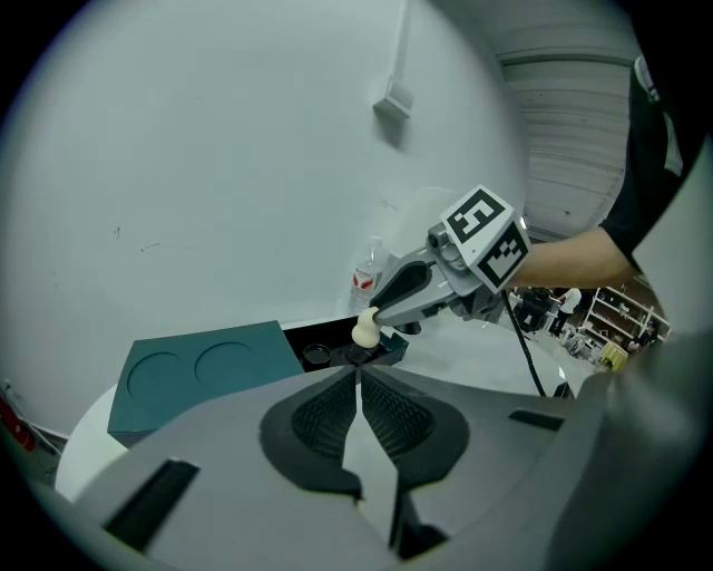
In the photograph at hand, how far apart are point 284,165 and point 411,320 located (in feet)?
1.075

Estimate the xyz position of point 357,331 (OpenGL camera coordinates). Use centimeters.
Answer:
(0.3, -6.3, -22.6)

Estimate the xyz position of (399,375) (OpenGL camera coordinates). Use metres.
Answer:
(0.027, -0.053, -0.092)

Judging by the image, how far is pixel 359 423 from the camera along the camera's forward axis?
196mm

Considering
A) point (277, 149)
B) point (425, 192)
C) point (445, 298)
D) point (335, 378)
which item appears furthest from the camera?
point (425, 192)

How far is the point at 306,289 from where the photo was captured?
373 millimetres

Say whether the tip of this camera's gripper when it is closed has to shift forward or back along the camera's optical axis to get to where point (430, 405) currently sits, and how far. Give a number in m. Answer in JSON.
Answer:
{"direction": "back", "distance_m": 0.056}

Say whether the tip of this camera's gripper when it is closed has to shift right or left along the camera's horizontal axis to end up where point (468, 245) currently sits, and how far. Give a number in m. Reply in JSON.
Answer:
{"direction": "right", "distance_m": 0.094}

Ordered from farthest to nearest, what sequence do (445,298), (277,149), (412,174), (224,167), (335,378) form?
(412,174), (277,149), (224,167), (445,298), (335,378)

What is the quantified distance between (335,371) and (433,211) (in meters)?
0.333

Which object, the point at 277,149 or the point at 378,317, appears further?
the point at 277,149

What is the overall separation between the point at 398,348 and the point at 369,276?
169 millimetres

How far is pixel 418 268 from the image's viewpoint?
216 millimetres

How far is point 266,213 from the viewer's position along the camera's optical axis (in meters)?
0.271

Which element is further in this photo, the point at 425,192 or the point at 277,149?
the point at 425,192

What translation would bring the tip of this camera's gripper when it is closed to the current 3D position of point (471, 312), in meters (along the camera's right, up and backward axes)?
(0.132, 0.022, -0.066)

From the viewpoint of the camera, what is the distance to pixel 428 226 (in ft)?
1.012

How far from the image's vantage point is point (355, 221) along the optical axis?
36.8cm

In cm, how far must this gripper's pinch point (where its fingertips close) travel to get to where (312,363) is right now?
18.6

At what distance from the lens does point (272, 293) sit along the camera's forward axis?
1.098 feet

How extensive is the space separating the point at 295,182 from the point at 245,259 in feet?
0.562

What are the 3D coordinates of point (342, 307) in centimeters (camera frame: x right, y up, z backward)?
(-3.2, -5.6, -44.7)

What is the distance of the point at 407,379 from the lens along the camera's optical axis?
0.083 meters

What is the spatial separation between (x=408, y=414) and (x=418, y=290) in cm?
14.7

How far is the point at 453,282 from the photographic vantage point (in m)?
0.163

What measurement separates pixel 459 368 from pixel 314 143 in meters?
0.560
